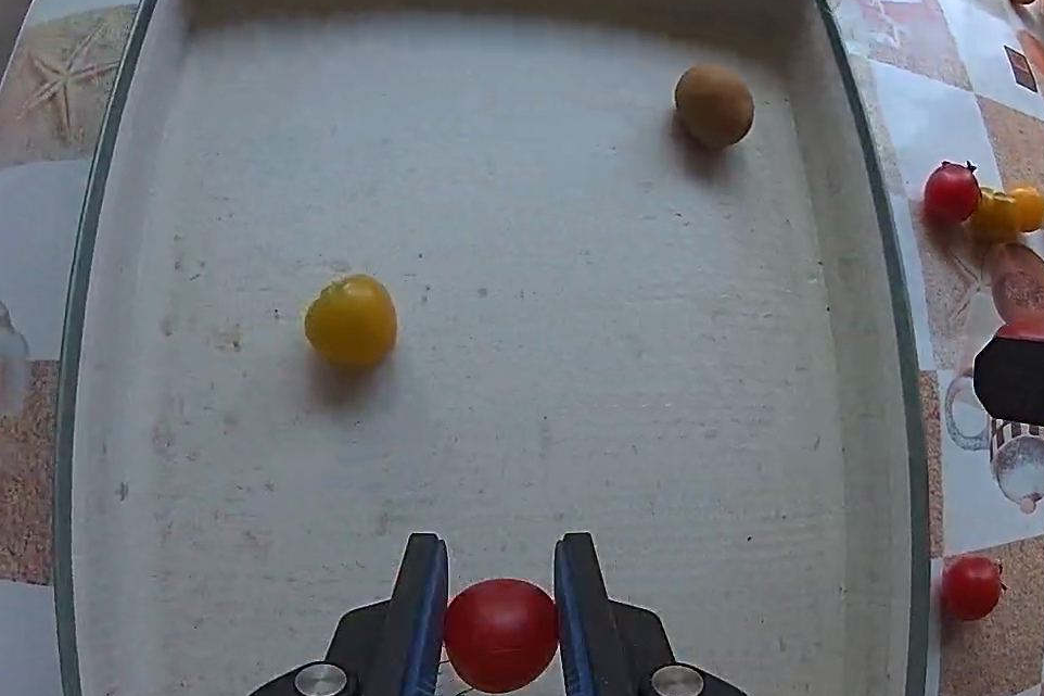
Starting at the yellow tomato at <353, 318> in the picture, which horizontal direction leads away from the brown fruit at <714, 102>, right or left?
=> left
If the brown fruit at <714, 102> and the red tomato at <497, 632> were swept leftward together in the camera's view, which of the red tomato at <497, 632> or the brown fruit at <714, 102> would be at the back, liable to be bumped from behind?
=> the brown fruit
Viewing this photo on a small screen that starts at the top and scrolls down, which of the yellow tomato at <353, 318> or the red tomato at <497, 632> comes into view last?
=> the red tomato
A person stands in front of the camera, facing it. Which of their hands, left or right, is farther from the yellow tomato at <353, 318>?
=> left
